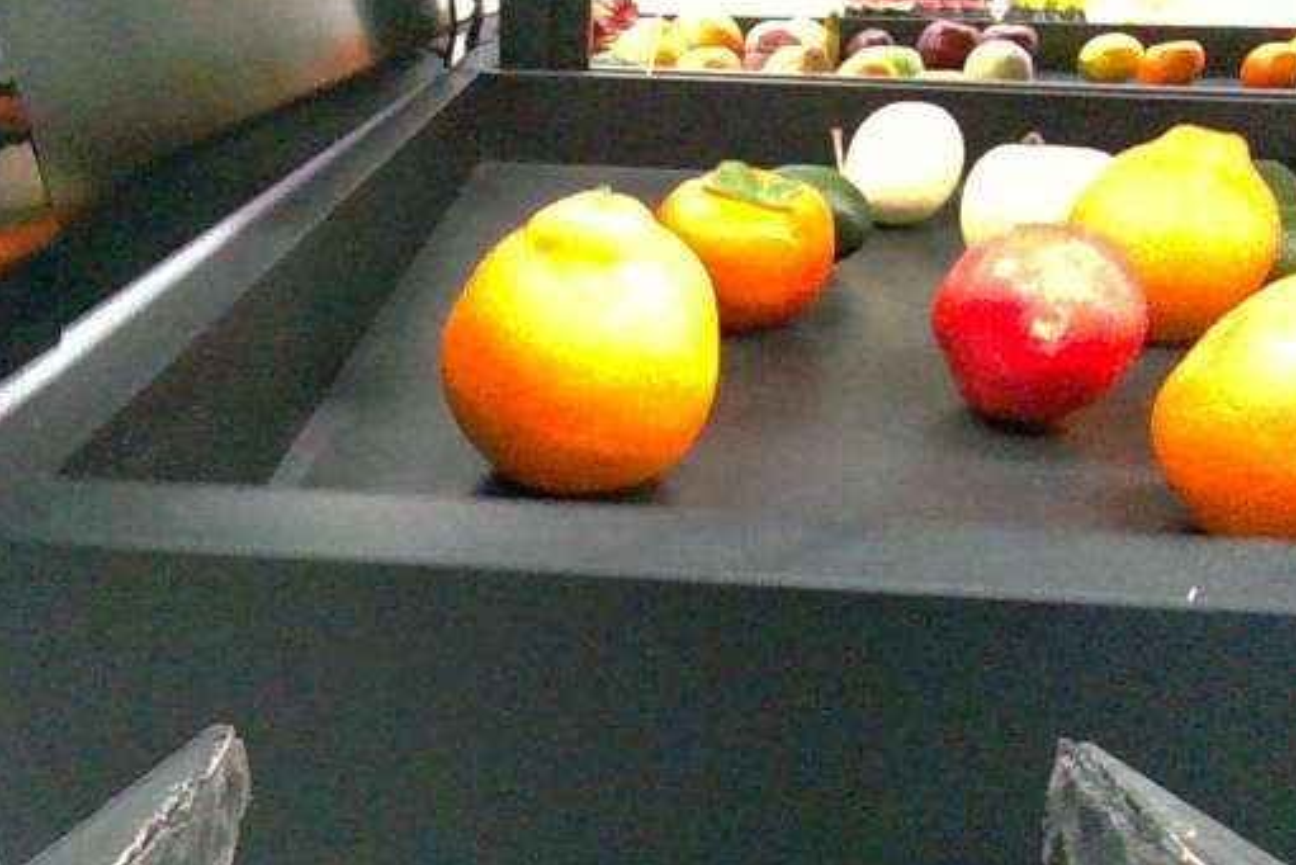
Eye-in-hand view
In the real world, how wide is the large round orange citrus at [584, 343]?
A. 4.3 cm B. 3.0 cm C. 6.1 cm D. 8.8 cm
D. 8.8 cm
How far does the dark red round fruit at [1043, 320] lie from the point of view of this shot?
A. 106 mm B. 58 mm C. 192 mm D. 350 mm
D. 350 mm
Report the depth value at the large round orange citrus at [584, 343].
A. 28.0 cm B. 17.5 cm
A. 28.0 cm
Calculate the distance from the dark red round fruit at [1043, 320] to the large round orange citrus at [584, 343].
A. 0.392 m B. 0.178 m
B. 0.178 m
